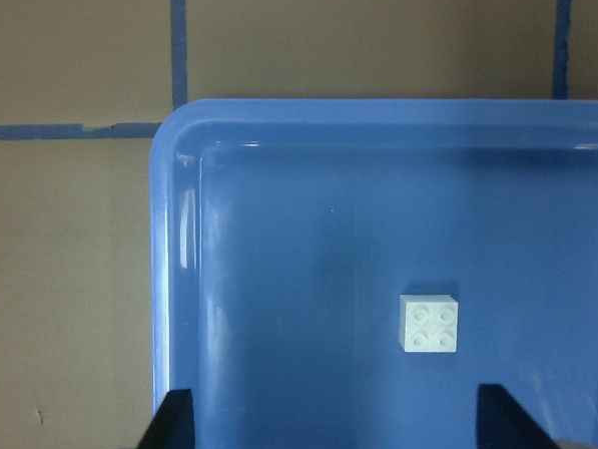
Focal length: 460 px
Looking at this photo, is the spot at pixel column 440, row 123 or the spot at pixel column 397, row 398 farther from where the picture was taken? spot at pixel column 397, row 398
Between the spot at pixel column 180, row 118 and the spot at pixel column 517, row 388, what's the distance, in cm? 27.6
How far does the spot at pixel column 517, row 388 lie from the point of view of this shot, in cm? 30.8
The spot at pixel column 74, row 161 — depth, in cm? 30.3
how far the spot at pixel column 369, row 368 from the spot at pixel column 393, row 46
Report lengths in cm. 20.9
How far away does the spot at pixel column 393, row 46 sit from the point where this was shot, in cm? 29.3
